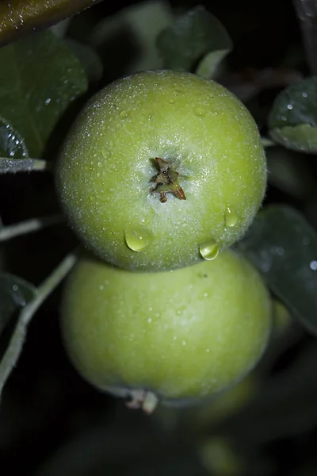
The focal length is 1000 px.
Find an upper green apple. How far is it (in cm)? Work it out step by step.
Pixel: (161, 170)
Edge pixels: (66, 210), (257, 131)
Size in the image = √((257 − 66)² + (210 − 131)²) = 207 px
Actual size ≈ 5.6 cm
Distance = focal length × actual size / size in the image = 1000 × 5.6 / 207 = 27.1 cm
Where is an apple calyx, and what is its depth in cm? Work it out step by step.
Pixel: (166, 181)
Edge pixels: (158, 157), (180, 199)
Size in the image = √((180 − 158)² + (199 − 157)²) = 47 px
Actual size ≈ 1.2 cm
Distance = focal length × actual size / size in the image = 1000 × 1.2 / 47 = 25.5 cm
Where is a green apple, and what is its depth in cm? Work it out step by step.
Pixel: (166, 328)
Edge pixels: (63, 332), (270, 324)
Size in the image = √((270 − 63)² + (332 − 324)²) = 207 px
Actual size ≈ 6.6 cm
Distance = focal length × actual size / size in the image = 1000 × 6.6 / 207 = 31.9 cm
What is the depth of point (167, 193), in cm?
27.0
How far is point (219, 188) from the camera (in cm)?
27.1
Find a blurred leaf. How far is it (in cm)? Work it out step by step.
Pixel: (194, 42)
Edge pixels: (159, 51), (227, 33)
Size in the image = √((227 − 159)² + (51 − 33)²) = 70 px
Actual size ≈ 2.4 cm
Distance = focal length × actual size / size in the image = 1000 × 2.4 / 70 = 34.3 cm
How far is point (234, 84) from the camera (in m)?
0.363
